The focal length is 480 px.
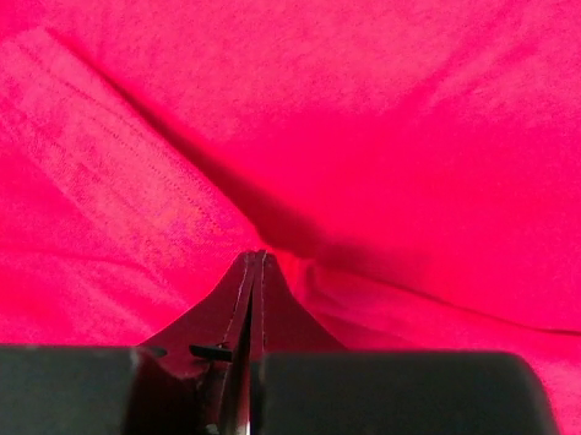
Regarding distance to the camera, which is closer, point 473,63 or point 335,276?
point 473,63

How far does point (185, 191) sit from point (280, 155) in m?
0.043

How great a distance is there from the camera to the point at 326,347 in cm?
7.9

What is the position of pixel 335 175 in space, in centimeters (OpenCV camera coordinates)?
(1.8, -1.7, 19.8)

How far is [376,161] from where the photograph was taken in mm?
193

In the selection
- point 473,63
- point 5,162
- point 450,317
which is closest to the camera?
point 473,63

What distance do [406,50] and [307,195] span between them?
0.069 meters

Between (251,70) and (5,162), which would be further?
(5,162)

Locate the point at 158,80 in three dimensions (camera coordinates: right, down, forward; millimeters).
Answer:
(-58, -60, 209)

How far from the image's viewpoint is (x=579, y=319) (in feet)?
0.621

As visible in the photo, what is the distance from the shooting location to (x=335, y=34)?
0.618 ft

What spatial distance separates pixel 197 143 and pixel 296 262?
0.068 meters

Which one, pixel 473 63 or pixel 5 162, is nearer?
pixel 473 63

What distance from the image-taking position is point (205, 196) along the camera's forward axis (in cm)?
19.9

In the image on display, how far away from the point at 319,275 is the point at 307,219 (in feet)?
0.082

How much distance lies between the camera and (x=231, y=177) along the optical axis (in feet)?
0.687

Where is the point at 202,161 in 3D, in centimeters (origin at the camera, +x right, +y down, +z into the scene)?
(-3.9, -2.5, 21.1)

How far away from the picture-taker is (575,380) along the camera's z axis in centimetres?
19.1

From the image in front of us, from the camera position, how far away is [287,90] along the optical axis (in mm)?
197

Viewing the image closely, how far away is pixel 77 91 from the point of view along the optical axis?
0.212m

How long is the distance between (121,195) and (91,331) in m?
0.071

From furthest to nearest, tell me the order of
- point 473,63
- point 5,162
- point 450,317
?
1. point 5,162
2. point 450,317
3. point 473,63

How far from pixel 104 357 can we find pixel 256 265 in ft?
0.323
